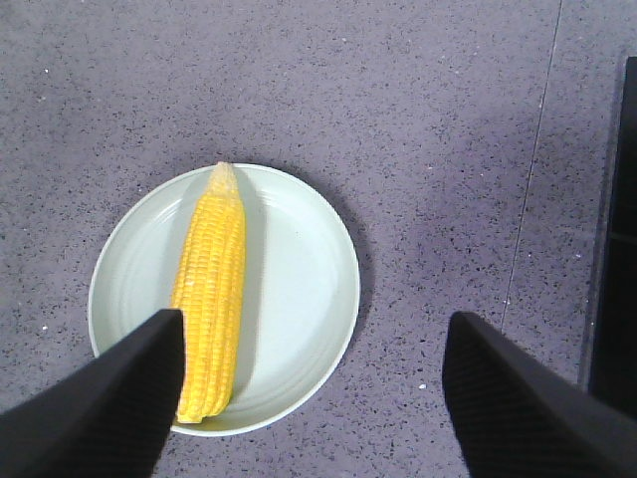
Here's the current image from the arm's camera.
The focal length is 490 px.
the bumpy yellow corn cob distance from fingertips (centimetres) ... 21.9
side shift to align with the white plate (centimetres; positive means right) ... -0.8
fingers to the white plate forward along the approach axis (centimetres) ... 21.9
